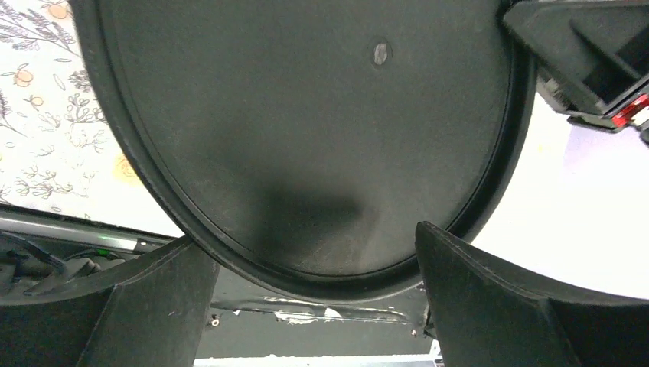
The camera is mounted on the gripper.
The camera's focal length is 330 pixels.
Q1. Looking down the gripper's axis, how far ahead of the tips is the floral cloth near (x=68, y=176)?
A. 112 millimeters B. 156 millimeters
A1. A

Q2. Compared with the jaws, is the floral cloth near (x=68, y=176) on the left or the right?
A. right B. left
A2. B

